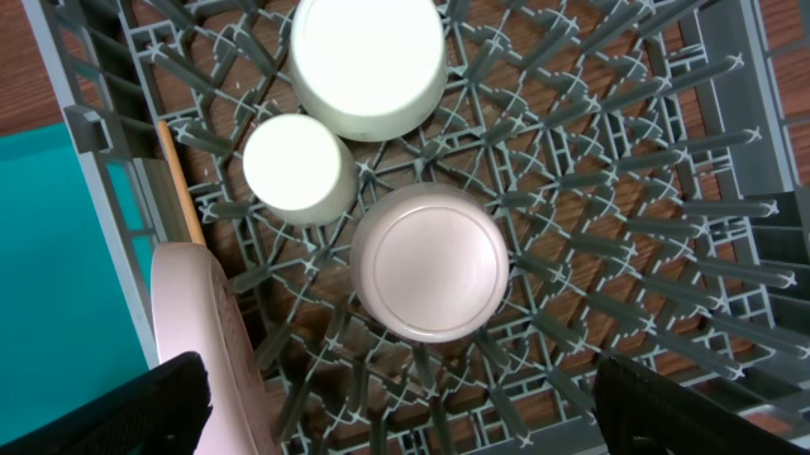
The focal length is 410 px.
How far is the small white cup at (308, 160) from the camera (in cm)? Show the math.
Real size ≈ 5.7 cm
Edges: (265, 204), (334, 135)
Apparent size = √((334 − 265)² + (204 − 135)²) = 98 px
Depth = focal length × real size / apparent size = 410 × 5.7 / 98 = 23.8 cm
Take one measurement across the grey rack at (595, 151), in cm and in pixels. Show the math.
Real size ≈ 50.0 cm
Edges: (103, 226), (801, 226)
Apparent size = 801 − 103 = 698 px
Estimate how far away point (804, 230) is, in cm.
31.2
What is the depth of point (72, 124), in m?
0.25
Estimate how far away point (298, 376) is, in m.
0.35
